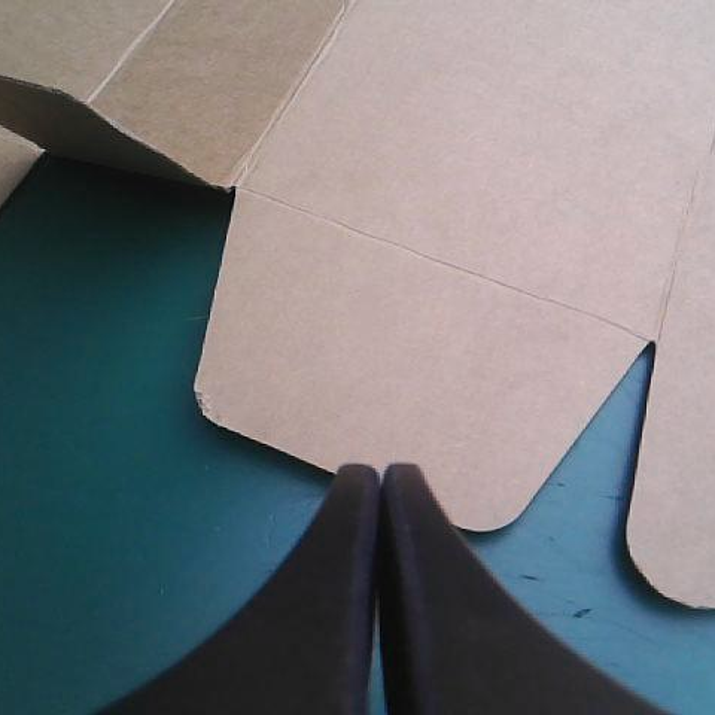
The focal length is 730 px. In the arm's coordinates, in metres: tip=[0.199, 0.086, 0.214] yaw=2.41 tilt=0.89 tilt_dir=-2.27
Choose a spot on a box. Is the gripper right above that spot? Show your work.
Box: pixel (492, 179)
Spot straight below the gripper: (380, 631)
Error right in the image ≈ 0.046 m
Error up in the image ≈ 0.187 m
Image right, in the arm's axes = (cos(yaw), sin(yaw)) = (cos(2.41), sin(2.41)) = (-0.744, 0.668)
Image up, in the arm's axes = (-sin(yaw), cos(yaw)) = (-0.668, -0.744)
Move = error right × image right + error up × image up = 0.046 × (-0.744, 0.668) + 0.187 × (-0.668, -0.744) = (-0.159, -0.108) m
Target = tip + move = (0.199, 0.086) + (-0.159, -0.108) = (0.040, -0.022) m
Distance to move = √((-0.159)² + (-0.108)²) = 0.192 m
Lined up (within 0.02 m)? 0.192 ≥ 0.02, so no
